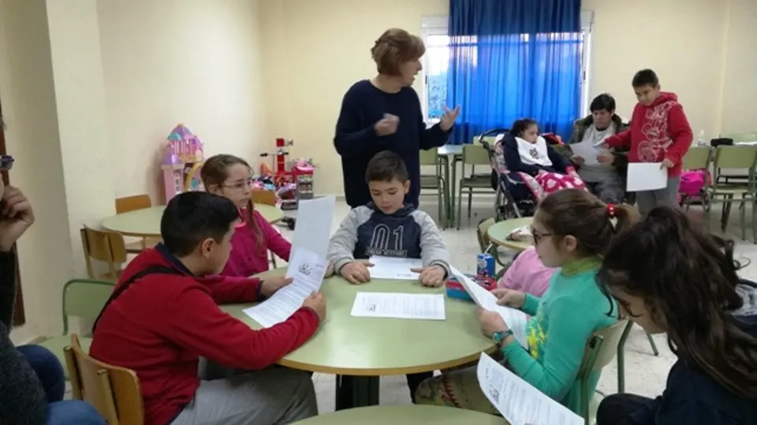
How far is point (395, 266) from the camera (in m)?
2.121
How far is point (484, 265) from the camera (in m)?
2.033
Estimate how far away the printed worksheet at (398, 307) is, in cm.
173.8
